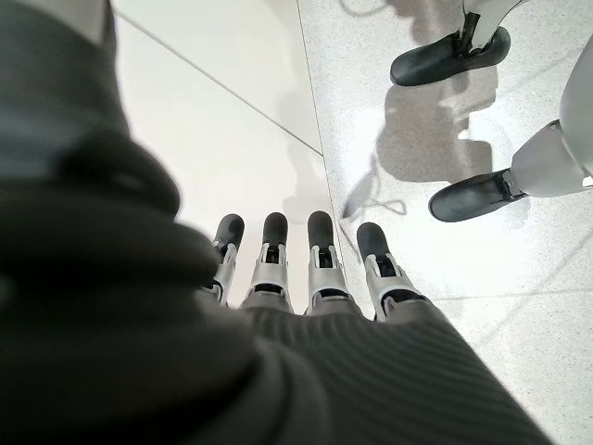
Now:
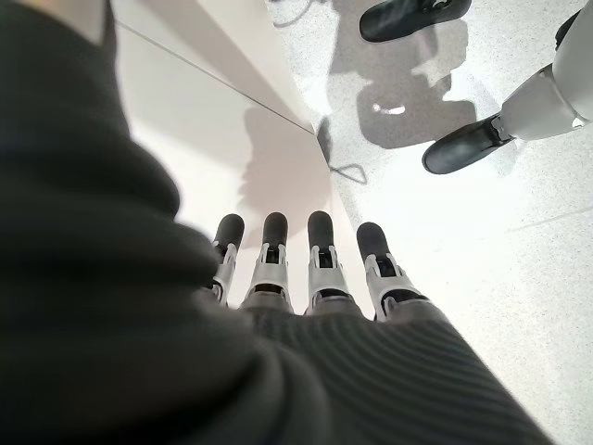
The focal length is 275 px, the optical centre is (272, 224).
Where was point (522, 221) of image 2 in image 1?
[522, 287]
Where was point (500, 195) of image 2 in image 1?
[504, 255]
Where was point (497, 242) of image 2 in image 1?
[492, 304]
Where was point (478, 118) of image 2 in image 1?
[493, 169]
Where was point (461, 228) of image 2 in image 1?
[457, 281]
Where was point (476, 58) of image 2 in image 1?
[501, 111]
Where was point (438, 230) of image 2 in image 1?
[432, 278]
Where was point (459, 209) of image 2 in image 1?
[457, 260]
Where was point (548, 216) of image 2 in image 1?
[552, 288]
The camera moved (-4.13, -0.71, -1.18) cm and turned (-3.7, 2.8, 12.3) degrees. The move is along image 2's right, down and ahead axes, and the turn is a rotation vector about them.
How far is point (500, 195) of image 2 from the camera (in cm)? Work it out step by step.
In image 1: (504, 255)
Lens distortion: small
Corrected for the turn = (504, 255) rotated by (3.7, -2.8, -12.3) degrees = (481, 190)
Parallax in x = 481 - 500 = -19 px
Pixels from centre = 481 - 272 = 209 px
Depth = (focal length * move right - pixels from centre * move ahead) / parallax = (275 * (-4.13) - 209 * (-1.18)) / (-19) = (-1135.75 - (-246.62)) / (-19) = -889.13 / (-19) = 46.8 cm
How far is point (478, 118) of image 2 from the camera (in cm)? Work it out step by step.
In image 1: (493, 169)
Lens distortion: small
Corrected for the turn = (493, 169) rotated by (3.7, -2.8, -12.3) degrees = (458, 109)
Parallax in x = 458 - 478 = -20 px
Pixels from centre = 458 - 272 = 186 px
Depth = (focal length * move right - pixels from centre * move ahead) / parallax = (275 * (-4.13) - 186 * (-1.18)) / (-20) = (-1135.75 - (-219.48)) / (-20) = -916.27 / (-20) = 45.8 cm
